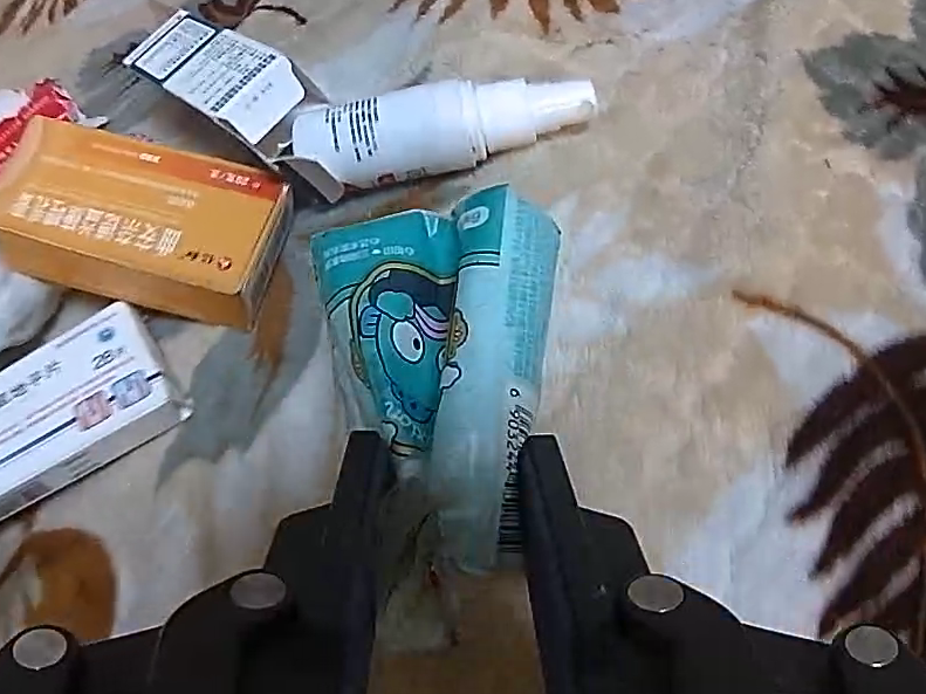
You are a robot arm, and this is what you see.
In this photo, which way must the white spray bottle @ (436, 128) travel vertically to reach the crumpled teal packet @ (447, 303): up or down? down
Suppose the white spray bottle @ (436, 128) doesn't move. Would the crumpled teal packet @ (447, 303) have to travel farther from the camera or closer to the camera to reach it? farther
Is the white spray bottle @ (436, 128) thinner than 2 cm across? (yes/no) no
